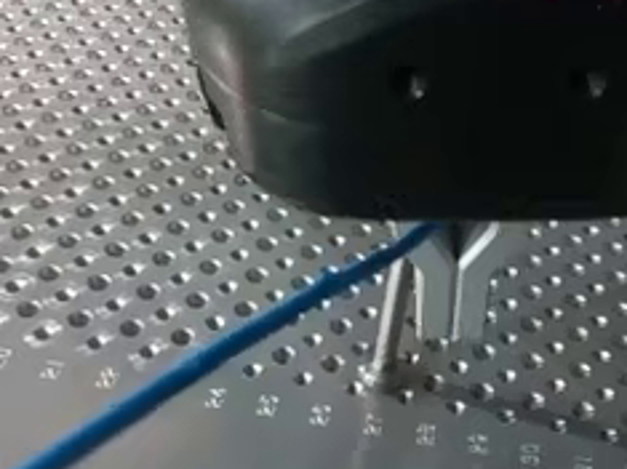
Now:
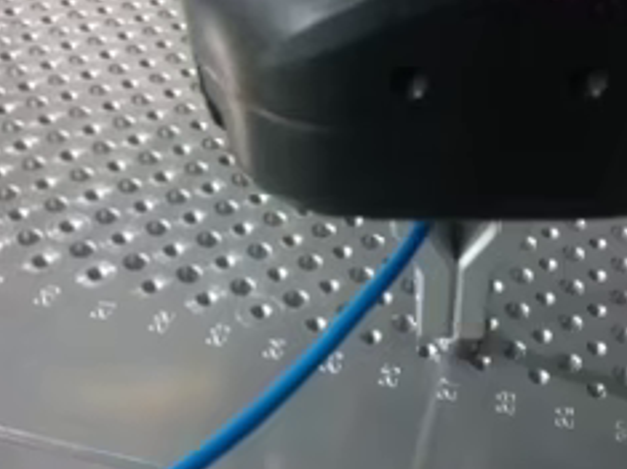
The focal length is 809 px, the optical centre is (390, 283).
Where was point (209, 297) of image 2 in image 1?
[151, 350]
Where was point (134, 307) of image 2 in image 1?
[81, 365]
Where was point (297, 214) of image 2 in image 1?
[233, 258]
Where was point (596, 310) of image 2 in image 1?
[506, 339]
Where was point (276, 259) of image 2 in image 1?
[213, 308]
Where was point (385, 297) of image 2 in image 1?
[315, 338]
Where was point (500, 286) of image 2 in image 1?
[420, 321]
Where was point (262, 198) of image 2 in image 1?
[198, 245]
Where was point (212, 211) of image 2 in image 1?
[150, 263]
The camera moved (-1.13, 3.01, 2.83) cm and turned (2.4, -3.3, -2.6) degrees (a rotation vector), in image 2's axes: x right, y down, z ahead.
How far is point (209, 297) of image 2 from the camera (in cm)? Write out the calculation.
In image 1: (151, 350)
Lens distortion: small
Corrected for the turn = (151, 350) rotated by (-2.4, 3.3, 2.6) degrees = (196, 373)
Disparity in y = 373 − 297 = 76 px
Pixels from centre = 373 − 283 = 90 px
Depth = (focal length × move down − pixels from centre × move ahead) / disparity = (809 × 3.01 − 90 × 2.83) / 76 = (2435.09 − 254.7) / 76 = 2180.39 / 76 = 28.7 cm
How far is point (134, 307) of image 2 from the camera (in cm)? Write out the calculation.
In image 1: (81, 365)
Lens distortion: small
Corrected for the turn = (81, 365) rotated by (-2.4, 3.3, 2.6) degrees = (128, 385)
Disparity in y = 385 − 307 = 78 px
Pixels from centre = 385 − 283 = 102 px
Depth = (focal length × move down − pixels from centre × move ahead) / disparity = (809 × 3.01 − 102 × 2.83) / 78 = (2435.09 − 288.66) / 78 = 2146.43 / 78 = 27.5 cm
